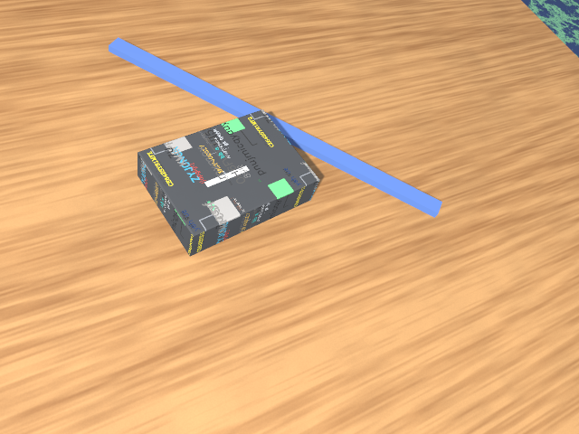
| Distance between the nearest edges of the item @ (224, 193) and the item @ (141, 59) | 0.5 cm |
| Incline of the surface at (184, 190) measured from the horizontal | 0° |
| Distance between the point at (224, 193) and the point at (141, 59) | 14.3 cm |
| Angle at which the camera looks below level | 54° |
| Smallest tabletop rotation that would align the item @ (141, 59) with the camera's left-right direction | 24° |
